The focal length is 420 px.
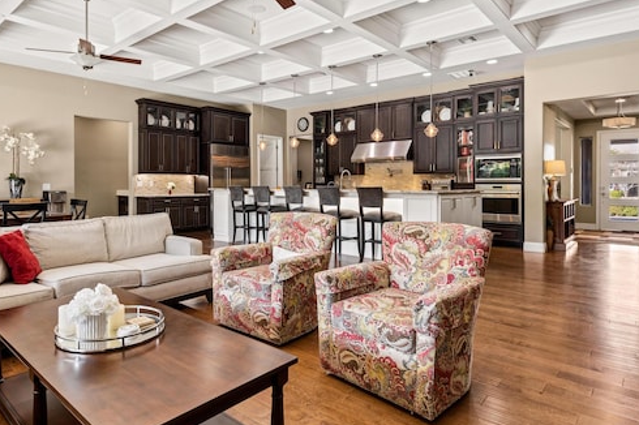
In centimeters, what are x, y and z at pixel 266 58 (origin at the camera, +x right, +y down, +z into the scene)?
(-92, -268, 697)

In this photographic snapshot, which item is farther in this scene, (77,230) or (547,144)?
(547,144)

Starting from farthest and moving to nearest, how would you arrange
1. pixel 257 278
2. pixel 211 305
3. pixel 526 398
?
pixel 211 305
pixel 257 278
pixel 526 398

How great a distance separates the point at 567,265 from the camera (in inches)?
231

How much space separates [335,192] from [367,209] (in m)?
0.65

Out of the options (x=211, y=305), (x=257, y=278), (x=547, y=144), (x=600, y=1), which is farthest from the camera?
(x=547, y=144)

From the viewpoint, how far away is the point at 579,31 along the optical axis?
5.68 m

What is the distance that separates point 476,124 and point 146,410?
745cm

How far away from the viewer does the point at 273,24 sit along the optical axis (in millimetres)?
5407

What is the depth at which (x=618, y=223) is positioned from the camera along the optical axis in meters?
9.81

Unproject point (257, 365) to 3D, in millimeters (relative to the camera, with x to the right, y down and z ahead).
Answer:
(-242, 583, 1615)

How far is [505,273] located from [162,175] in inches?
258

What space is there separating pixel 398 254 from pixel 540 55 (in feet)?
17.6

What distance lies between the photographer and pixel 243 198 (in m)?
6.57

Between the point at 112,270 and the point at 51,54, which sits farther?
the point at 51,54

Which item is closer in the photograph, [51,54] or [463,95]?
[51,54]

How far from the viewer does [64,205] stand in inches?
262

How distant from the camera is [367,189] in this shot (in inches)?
213

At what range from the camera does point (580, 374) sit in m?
2.64

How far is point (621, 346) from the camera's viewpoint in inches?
122

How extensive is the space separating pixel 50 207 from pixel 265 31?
4421 millimetres

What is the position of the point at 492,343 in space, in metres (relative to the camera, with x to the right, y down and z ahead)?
(1.18, 0.90, 3.08)

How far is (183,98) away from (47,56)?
3258mm
